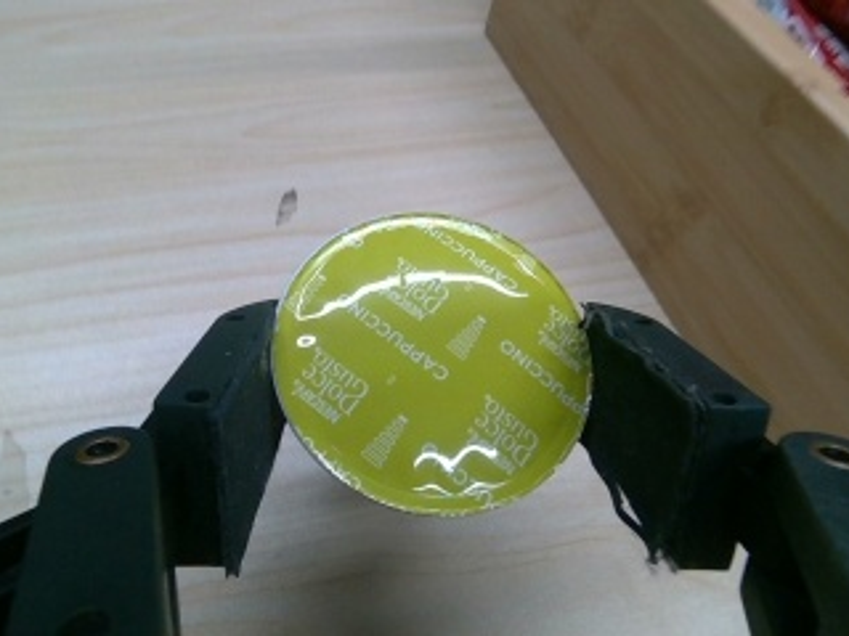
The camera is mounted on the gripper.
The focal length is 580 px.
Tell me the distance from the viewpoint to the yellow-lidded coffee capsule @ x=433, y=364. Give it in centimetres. That's 8.2 centimetres.
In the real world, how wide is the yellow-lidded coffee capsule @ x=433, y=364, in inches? It measures about 1.8 inches.
